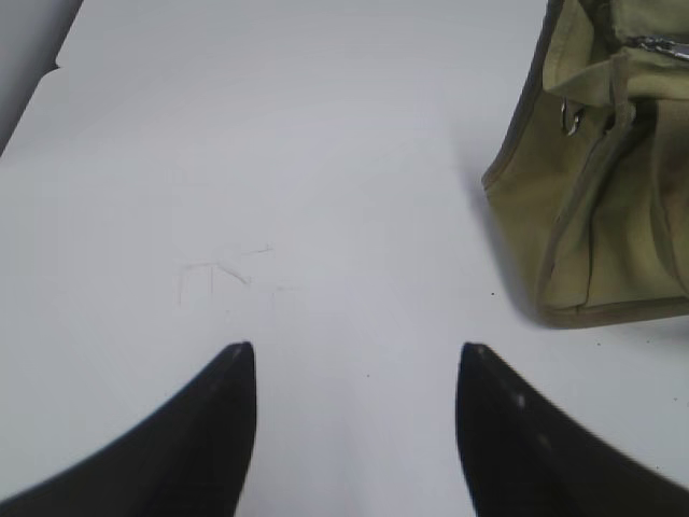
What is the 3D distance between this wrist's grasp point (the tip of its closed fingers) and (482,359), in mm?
30

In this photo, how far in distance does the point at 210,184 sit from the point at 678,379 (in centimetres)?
38.6

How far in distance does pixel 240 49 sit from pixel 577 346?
0.50m

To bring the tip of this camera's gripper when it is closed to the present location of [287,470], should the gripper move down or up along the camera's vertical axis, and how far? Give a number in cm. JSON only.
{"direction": "down", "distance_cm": 9.7}

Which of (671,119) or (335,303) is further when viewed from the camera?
(335,303)

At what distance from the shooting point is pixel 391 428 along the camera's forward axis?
0.32 meters

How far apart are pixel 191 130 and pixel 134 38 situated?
225 mm

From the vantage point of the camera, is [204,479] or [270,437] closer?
[204,479]

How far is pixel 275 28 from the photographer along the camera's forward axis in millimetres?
673

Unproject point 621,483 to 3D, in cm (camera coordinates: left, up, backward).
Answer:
(-3.6, -3.1, -6.8)

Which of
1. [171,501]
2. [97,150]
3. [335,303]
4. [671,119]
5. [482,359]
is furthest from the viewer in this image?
[97,150]

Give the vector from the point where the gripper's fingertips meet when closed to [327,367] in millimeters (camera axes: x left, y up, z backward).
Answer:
(14, -49, -231)

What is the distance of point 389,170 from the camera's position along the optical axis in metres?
0.48

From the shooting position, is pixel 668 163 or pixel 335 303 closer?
pixel 668 163

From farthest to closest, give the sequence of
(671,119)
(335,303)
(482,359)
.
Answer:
(335,303)
(671,119)
(482,359)

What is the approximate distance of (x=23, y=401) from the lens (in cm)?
34.3

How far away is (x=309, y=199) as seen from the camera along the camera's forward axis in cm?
46.0

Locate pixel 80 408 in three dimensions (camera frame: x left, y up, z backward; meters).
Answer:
(0.167, -0.106, -0.338)

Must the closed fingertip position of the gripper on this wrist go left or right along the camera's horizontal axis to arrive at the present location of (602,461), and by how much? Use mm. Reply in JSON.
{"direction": "right", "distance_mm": 33}

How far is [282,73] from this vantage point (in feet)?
1.97

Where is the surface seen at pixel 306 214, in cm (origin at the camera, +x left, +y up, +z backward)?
(3.2, 2.2, -44.8)

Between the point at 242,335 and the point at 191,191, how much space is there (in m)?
0.16

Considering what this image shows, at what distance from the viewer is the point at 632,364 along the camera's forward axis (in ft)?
1.13

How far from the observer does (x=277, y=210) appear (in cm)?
45.2

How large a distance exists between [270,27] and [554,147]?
0.44 meters

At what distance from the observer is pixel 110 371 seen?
355mm

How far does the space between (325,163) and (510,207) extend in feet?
0.56
